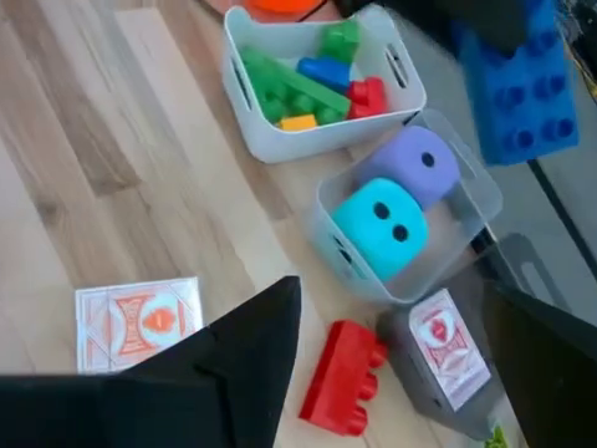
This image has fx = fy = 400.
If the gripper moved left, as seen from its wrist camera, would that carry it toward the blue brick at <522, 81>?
no
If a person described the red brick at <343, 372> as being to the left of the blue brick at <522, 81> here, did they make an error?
no
